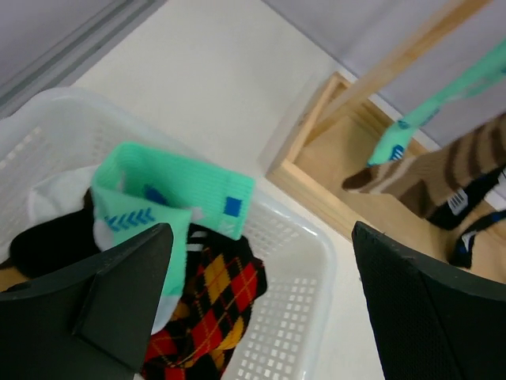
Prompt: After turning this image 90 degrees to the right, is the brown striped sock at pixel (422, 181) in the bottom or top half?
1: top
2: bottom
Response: 2

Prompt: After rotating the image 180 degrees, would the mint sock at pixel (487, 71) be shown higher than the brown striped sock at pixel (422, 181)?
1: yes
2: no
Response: 2

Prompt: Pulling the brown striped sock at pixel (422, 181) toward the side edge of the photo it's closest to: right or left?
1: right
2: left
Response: 1

